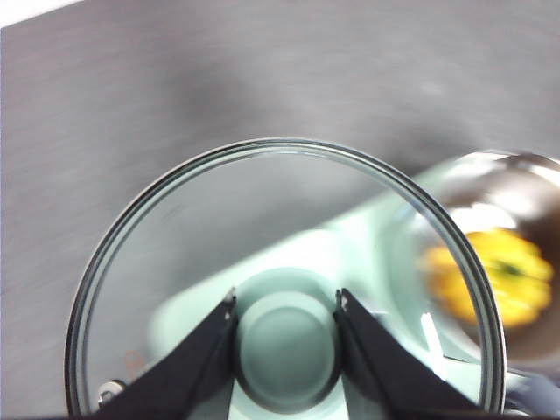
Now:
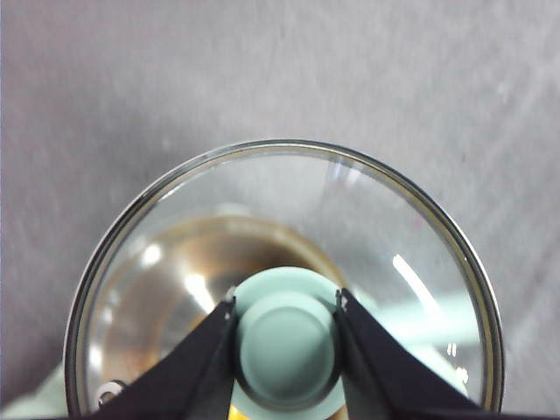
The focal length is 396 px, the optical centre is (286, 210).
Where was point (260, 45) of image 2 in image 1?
[531, 36]
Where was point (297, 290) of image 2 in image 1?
moved
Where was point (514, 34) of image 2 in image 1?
out of view
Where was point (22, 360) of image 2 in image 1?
[275, 207]
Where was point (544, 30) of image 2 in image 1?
out of view
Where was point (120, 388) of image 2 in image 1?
moved
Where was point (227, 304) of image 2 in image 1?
on the gripper
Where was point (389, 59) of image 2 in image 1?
out of view
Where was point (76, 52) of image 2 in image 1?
out of view
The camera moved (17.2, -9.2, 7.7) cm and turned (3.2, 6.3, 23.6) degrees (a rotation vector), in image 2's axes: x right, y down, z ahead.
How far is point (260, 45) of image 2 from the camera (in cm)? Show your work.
In image 1: (531, 36)
Lens distortion: small
Corrected for the turn = (531, 36) rotated by (-3.2, -6.3, -23.6) degrees = (393, 1)
Disparity in x = 393 - 260 = 133 px
Pixels from centre = 393 - 286 = 107 px
Depth = (focal length · move right - pixels from centre · move ahead) / disparity = (396 · 17.2 - 107 · 7.7) / 133 = (6811.2 - 823.9) / 133 = 5987.3 / 133 = 45.0 cm
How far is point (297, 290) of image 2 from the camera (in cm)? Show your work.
In image 1: it moved, so can't triangulate
Depth ≈ 11.3 cm
